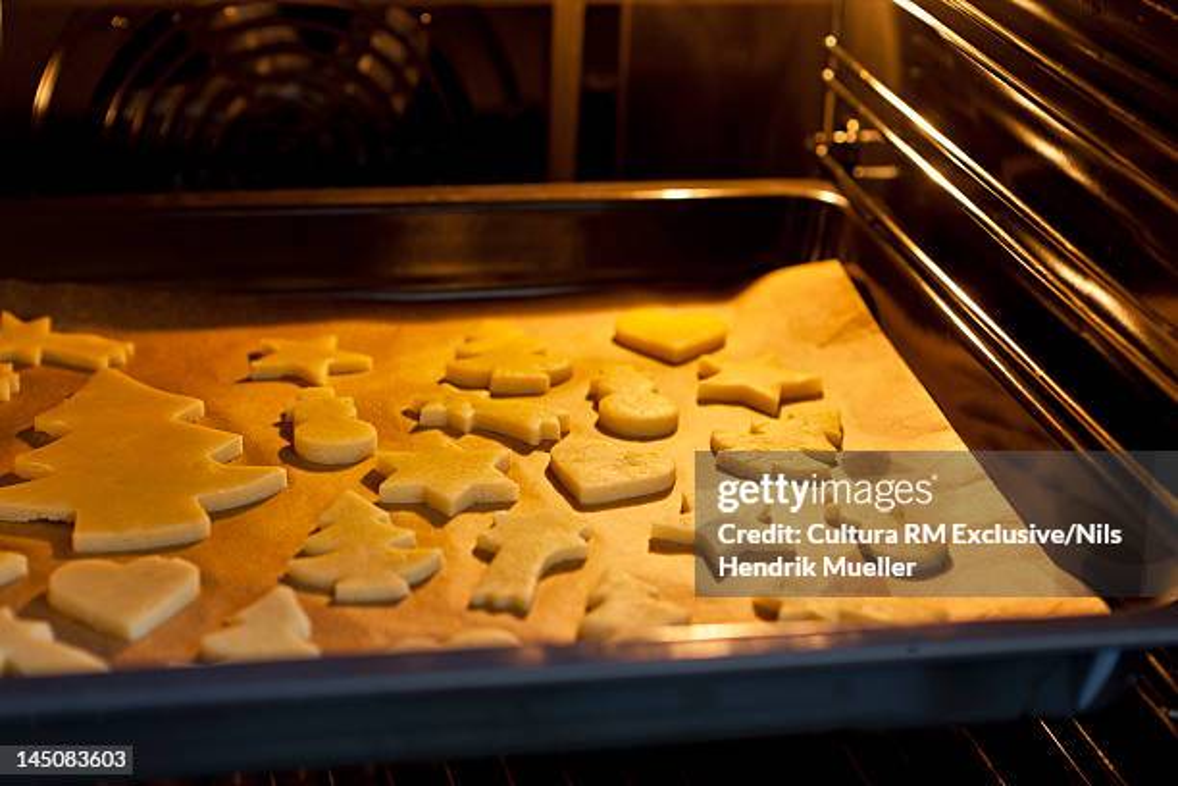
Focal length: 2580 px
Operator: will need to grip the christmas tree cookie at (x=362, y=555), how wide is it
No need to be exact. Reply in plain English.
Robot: The width of the christmas tree cookie at (x=362, y=555) is 5 centimetres.
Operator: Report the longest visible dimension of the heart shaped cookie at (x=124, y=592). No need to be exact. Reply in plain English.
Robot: In real life, the heart shaped cookie at (x=124, y=592) is about 5 centimetres long.
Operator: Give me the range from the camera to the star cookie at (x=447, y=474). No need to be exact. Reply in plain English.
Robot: The distance from the camera to the star cookie at (x=447, y=474) comes out to 93 centimetres.
